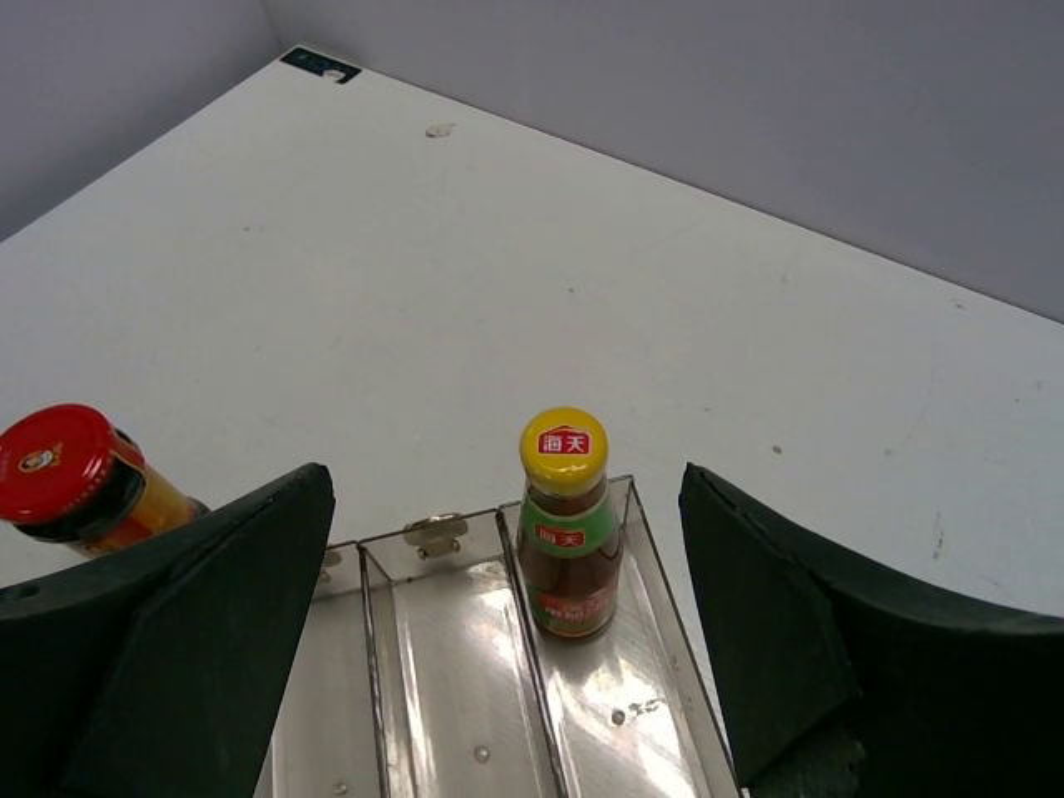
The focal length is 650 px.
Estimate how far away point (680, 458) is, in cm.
44.9
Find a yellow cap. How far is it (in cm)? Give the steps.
Pixel: (562, 441)
Edges: (521, 451), (607, 451)
Size in the image = 607 - 521 = 86 px
Real size: about 3.2 cm
Distance from the camera = focal length * real size / size in the image = 650 * 3.2 / 86 = 24.2 cm
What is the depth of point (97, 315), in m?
0.561
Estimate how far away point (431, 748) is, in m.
0.358
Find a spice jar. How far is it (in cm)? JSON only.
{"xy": [78, 486], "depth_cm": 31.3}
